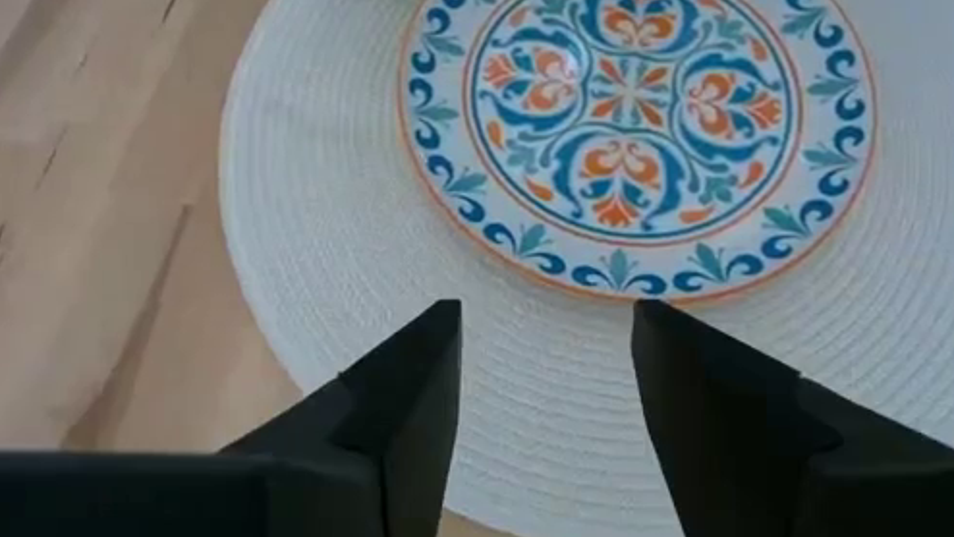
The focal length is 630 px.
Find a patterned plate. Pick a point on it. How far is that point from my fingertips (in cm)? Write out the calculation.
Where the fingertips would meet: pixel (551, 332), depth ≈ 11.0 cm
Patterned plate: pixel (636, 87), depth ≈ 28.7 cm
Forward = object depth − fingertip depth = 28.7 − 11.0 = 17.7 cm
Right of the fingertips ≈ 5.5 cm
Down from the fingertips ≈ -8.1 cm
Straight-line distance = √(forward² + right² + down²) = √(17.7² + 5.5² + (-8.1)²) = 20.2 cm
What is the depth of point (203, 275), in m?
0.27
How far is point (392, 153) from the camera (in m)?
0.28
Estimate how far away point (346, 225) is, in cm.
27.0
